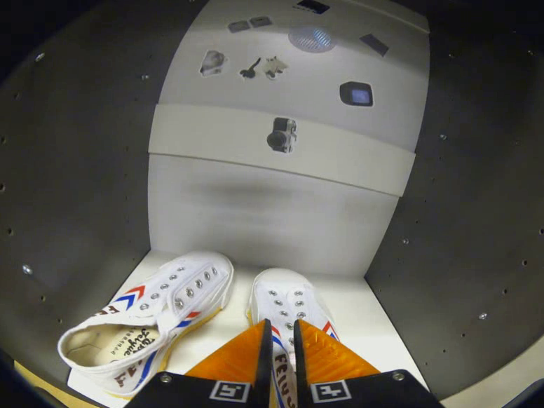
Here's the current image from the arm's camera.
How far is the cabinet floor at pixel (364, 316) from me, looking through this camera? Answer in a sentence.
It's roughly 0.236 metres from the lens.

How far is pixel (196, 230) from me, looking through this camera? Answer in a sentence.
It's roughly 0.294 metres from the lens.

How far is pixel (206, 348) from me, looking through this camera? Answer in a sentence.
It's roughly 0.162 metres from the lens.

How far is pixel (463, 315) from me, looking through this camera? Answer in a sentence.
It's roughly 0.124 metres from the lens.

